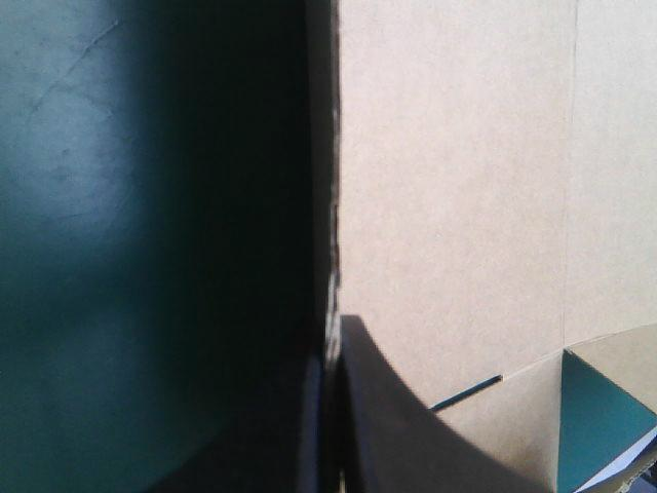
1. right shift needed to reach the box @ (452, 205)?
yes
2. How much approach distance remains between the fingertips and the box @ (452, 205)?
13.2 cm
